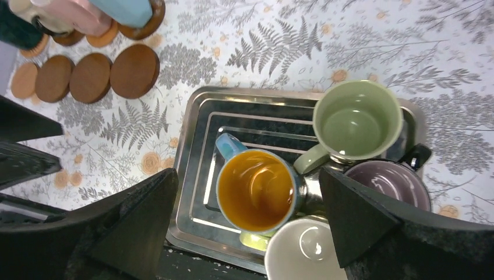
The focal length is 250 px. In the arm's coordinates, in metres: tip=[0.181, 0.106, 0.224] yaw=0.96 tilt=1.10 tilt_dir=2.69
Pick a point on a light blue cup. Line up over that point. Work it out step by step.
Light blue cup: at (254, 220)
Where the gripper would land: (298, 184)
Offset right in the picture ~ -0.040 m
Offset up in the picture ~ -0.040 m
Picture right, in the arm's axes = (cos(yaw), sin(yaw)) = (cos(0.96), sin(0.96)) = (0.574, 0.819)
Picture up, in the arm's axes = (-sin(yaw), cos(yaw)) = (-0.819, 0.574)
Move = offset right * picture right + offset up * picture up = -0.040 * (0.574, 0.819) + (-0.040) * (-0.819, 0.574) = (0.010, -0.056) m
Goal = tip + move = (0.181, 0.106) + (0.010, -0.056) = (0.191, 0.050) m
Distance to move = sqrt(0.010**2 + (-0.056)**2) = 0.057 m
Lined up to begin with (within 0.02 m)? 0.057 >= 0.02, so no
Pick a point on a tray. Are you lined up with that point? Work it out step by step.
Tray: at (264, 116)
Where the gripper would land: (298, 184)
Offset right in the picture ~ -0.047 m
Offset up in the picture ~ 0.105 m
Picture right, in the arm's axes = (cos(yaw), sin(yaw)) = (cos(0.96), sin(0.96)) = (0.574, 0.819)
Picture up, in the arm's axes = (-sin(yaw), cos(yaw)) = (-0.819, 0.574)
Move = offset right * picture right + offset up * picture up = -0.047 * (0.574, 0.819) + 0.105 * (-0.819, 0.574) = (-0.113, 0.022) m
Goal = tip + move = (0.181, 0.106) + (-0.113, 0.022) = (0.068, 0.128) m
Distance to move = sqrt((-0.113)**2 + 0.022**2) = 0.115 m
Lined up (within 0.02 m)? 0.115 >= 0.02, so no
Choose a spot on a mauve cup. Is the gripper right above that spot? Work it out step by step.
Mauve cup: at (388, 176)
Where the gripper would land: (298, 184)
Offset right in the picture ~ 0.101 m
Offset up in the picture ~ 0.005 m
Picture right, in the arm's axes = (cos(yaw), sin(yaw)) = (cos(0.96), sin(0.96)) = (0.574, 0.819)
Picture up, in the arm's axes = (-sin(yaw), cos(yaw)) = (-0.819, 0.574)
Move = offset right * picture right + offset up * picture up = 0.101 * (0.574, 0.819) + 0.005 * (-0.819, 0.574) = (0.054, 0.086) m
Goal = tip + move = (0.181, 0.106) + (0.054, 0.086) = (0.235, 0.192) m
Distance to move = sqrt(0.054**2 + 0.086**2) = 0.102 m
Lined up (within 0.02 m)? 0.102 >= 0.02, so no
